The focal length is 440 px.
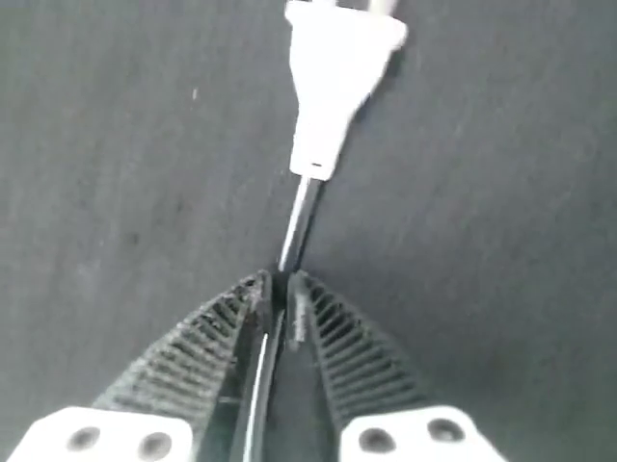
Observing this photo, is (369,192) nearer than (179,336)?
No

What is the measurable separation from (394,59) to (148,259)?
87 millimetres

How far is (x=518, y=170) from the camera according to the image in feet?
0.366

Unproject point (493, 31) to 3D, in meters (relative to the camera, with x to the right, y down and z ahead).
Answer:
(0.045, -0.046, 0.105)

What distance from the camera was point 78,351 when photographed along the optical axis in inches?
5.24

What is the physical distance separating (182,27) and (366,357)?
0.302 feet

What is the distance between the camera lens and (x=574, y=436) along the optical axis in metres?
0.127

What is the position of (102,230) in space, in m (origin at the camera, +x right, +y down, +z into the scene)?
(-0.058, 0.002, 0.126)

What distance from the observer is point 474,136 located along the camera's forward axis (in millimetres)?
111

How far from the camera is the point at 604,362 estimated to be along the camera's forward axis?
0.396 feet

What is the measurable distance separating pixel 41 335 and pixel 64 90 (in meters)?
0.073

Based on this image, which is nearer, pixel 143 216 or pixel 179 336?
pixel 179 336

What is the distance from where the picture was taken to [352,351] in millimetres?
95

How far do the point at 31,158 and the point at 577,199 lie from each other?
0.147 meters

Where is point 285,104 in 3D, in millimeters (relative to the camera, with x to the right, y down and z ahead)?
(-4, -32, 115)

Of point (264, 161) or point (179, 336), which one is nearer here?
point (179, 336)

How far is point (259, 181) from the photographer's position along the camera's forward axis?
0.120 m

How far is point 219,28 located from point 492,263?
0.307 ft

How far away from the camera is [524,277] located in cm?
11.7

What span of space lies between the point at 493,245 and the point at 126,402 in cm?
9.4

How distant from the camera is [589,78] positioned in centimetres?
10.5
